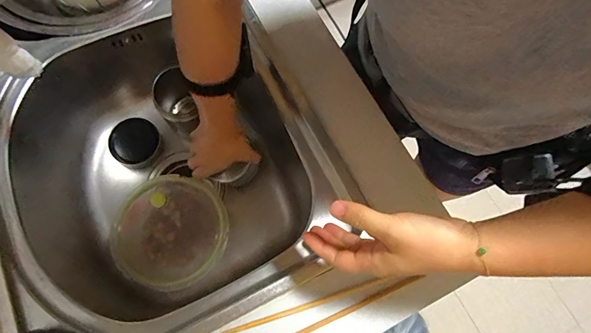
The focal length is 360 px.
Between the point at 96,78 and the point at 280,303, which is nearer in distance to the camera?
the point at 280,303

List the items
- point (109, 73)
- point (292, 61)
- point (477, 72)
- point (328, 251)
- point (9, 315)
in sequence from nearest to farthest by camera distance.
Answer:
point (477, 72) < point (328, 251) < point (9, 315) < point (292, 61) < point (109, 73)

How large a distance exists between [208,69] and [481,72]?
26.0cm

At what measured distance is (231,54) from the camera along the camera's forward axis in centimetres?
38.7

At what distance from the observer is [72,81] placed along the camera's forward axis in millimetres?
551

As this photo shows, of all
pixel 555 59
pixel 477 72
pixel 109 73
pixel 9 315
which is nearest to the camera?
pixel 555 59

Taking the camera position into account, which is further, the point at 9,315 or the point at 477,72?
the point at 9,315

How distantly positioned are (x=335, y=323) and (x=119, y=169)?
461 millimetres

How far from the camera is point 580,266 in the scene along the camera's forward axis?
0.26 m

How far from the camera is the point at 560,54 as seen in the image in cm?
24.1

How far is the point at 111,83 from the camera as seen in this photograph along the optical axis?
2.022 ft

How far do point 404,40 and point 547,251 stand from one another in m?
0.20

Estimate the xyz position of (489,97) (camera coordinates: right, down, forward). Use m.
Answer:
(0.166, -0.059, 0.317)

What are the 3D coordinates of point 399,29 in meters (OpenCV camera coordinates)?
(0.087, -0.115, 0.307)

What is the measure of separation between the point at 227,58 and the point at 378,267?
25.9 cm

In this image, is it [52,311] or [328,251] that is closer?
[328,251]

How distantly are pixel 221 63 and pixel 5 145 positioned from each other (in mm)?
311

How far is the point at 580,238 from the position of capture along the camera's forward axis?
10.05 inches

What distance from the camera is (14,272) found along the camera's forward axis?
39.9 centimetres

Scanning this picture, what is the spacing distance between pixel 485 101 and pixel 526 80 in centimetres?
5.4

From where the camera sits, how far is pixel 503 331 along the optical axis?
3.825 ft

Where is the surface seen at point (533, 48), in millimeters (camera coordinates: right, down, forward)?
(160, -80, 250)

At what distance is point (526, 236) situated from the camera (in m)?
0.27
